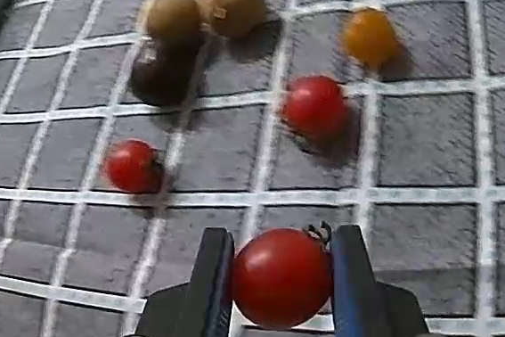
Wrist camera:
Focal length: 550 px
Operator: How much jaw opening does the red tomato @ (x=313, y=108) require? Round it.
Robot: 2 centimeters
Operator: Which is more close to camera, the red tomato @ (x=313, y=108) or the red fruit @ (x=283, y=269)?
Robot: the red fruit
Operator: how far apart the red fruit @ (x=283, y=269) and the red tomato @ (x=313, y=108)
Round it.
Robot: 9 centimeters
